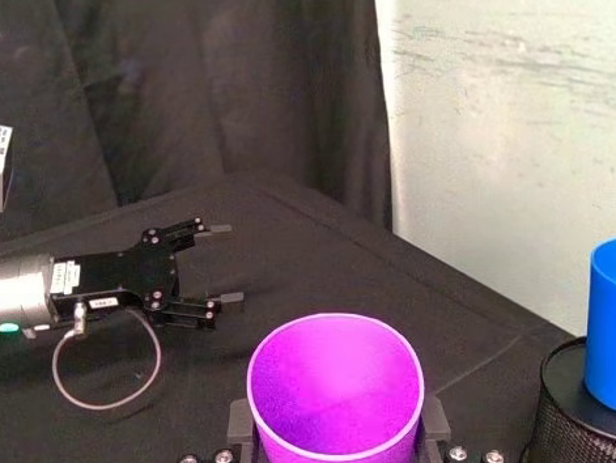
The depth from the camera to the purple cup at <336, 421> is 7 inches.
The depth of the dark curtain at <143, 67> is 30 inches.
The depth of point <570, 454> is 11 inches.
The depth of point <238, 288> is 23 inches.
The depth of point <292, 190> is 32 inches.
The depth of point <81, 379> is 19 inches.
